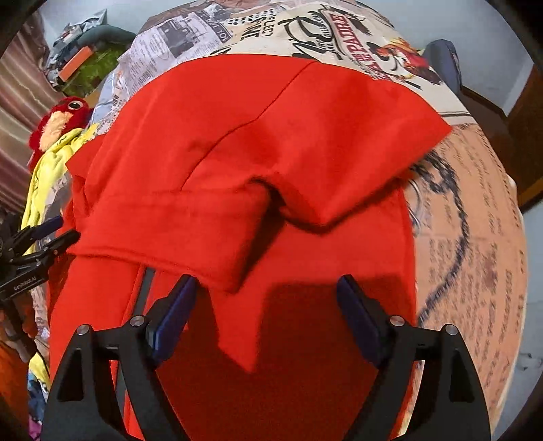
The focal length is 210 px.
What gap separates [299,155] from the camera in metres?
0.13

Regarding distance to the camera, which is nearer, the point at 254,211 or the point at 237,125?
the point at 254,211

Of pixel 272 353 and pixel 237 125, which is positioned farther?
pixel 237 125

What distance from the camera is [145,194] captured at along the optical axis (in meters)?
0.14

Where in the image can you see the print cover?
[468,237]

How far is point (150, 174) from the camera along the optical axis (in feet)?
0.47

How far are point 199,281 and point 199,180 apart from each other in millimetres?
66

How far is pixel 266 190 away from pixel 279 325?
8.4 centimetres

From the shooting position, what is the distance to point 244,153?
0.14m

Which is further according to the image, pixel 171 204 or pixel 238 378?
pixel 171 204

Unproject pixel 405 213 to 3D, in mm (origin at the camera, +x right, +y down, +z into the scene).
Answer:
(110, -9, 134)

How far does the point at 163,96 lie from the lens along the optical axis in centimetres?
15.6

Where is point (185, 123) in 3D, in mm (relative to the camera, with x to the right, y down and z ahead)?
(-65, -84, 147)

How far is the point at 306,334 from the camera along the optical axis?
0.11m

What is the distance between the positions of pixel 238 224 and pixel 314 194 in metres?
0.05

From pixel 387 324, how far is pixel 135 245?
0.16 metres

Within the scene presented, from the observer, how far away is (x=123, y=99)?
36.6 centimetres

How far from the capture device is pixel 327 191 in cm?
13.1
